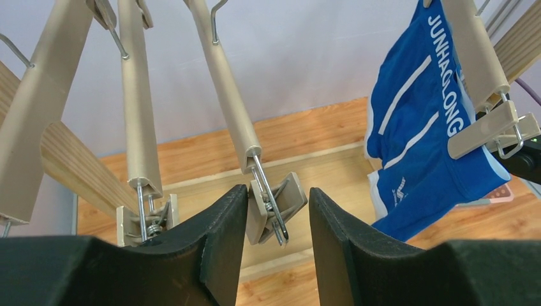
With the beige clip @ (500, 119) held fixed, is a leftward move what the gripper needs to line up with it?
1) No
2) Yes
1) No
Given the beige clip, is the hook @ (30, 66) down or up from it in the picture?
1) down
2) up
2) up
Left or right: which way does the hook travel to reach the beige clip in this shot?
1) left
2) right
2) right
